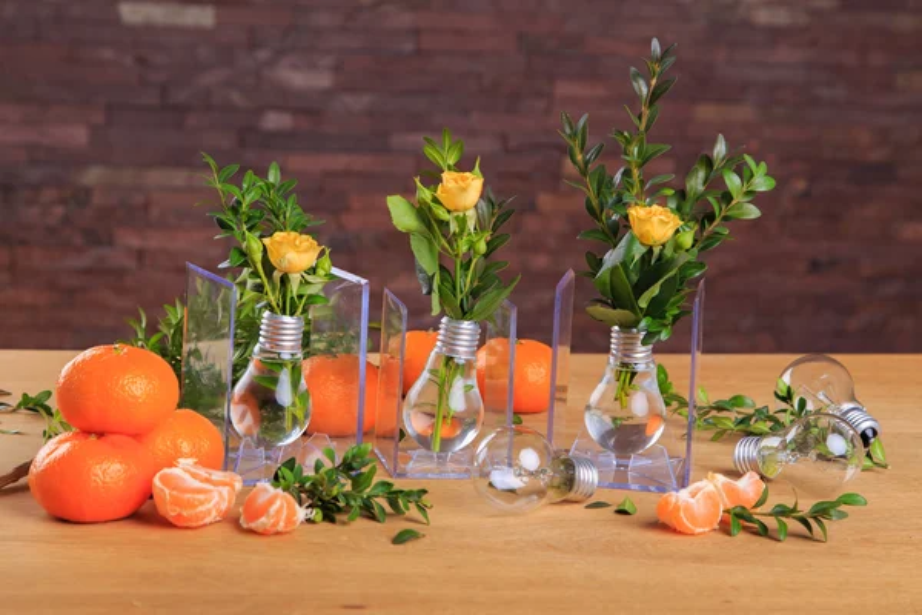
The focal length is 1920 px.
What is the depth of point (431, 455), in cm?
149.0
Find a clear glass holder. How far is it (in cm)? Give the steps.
Position in the image: (325, 342)
Edges: (185, 328), (374, 411)
Size in pixels = √((374 - 185)² + (411 - 328)²) = 206 px
True size ≈ 15.8 cm
Depth = focal length · true size / size in pixels = 1920 · 15.8 / 206 = 147.3 cm
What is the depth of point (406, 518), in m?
1.372
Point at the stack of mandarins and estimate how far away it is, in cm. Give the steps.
Position in the image: (117, 435)
Edges: (49, 512), (172, 371)
Size in pixels = √((172 - 49)² + (512 - 371)²) = 187 px
True size ≈ 13.1 cm
Depth = focal length · true size / size in pixels = 1920 · 13.1 / 187 = 134.5 cm
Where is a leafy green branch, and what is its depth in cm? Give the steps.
Position in the image: (649, 223)
Edges: (646, 343), (658, 42)
Size in pixels = √((658 - 646)² + (343 - 42)²) = 301 px
True size ≈ 23.2 cm
Depth = focal length · true size / size in pixels = 1920 · 23.2 / 301 = 148.0 cm
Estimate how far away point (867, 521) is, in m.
1.412
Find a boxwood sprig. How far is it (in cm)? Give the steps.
Position in the image: (348, 488)
Edges: (275, 475), (431, 505)
Size in pixels = √((431 - 275)² + (505 - 475)²) = 159 px
True size ≈ 11.2 cm
Depth = focal length · true size / size in pixels = 1920 · 11.2 / 159 = 135.2 cm
